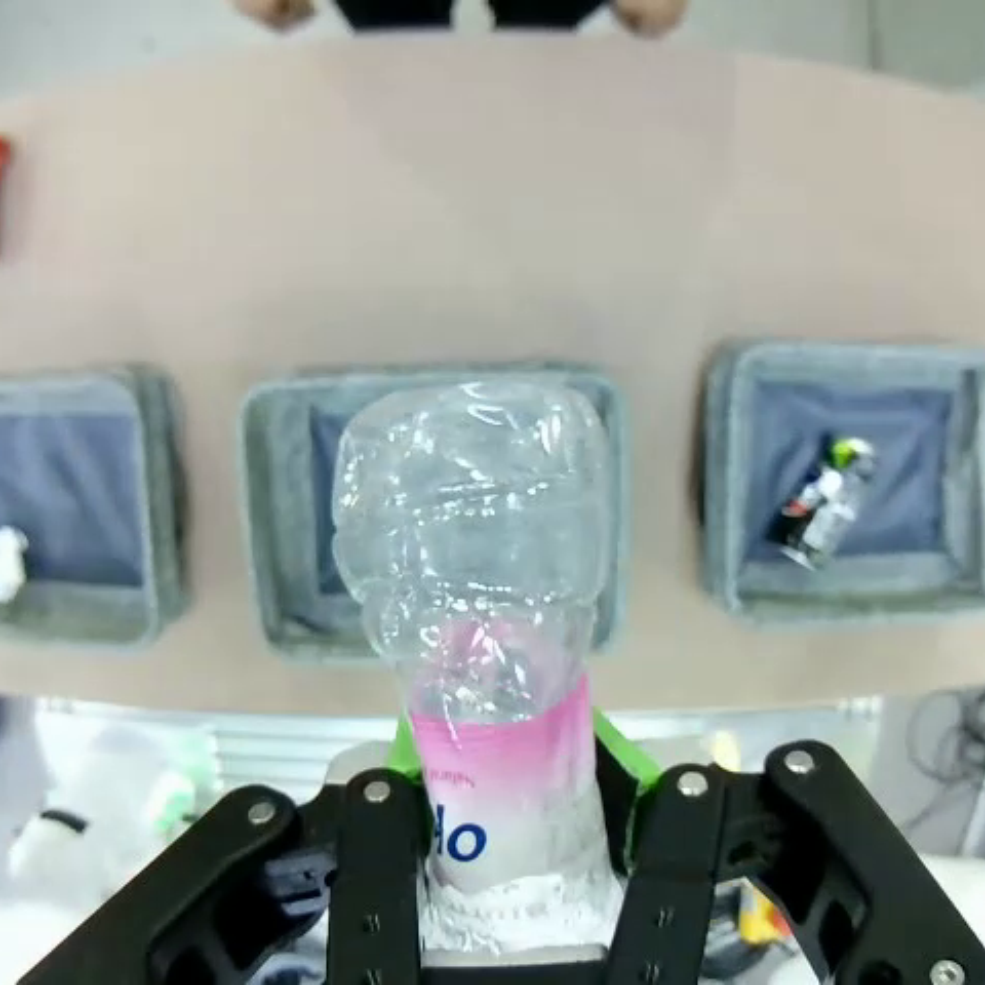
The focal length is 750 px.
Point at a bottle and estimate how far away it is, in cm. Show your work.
Position in the image: (470, 497)
Edge pixels: (368, 635), (589, 635)
Span in the image = 589 - 368 = 221 px
True span ≈ 3.4 cm
Distance = focal length * true span / span in the image = 750 * 3.4 / 221 = 11.5 cm
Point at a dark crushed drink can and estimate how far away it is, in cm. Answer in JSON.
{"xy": [813, 522], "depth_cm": 58.4}
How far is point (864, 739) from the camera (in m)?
0.822
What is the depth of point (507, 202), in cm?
57.6
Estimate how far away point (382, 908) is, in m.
0.085
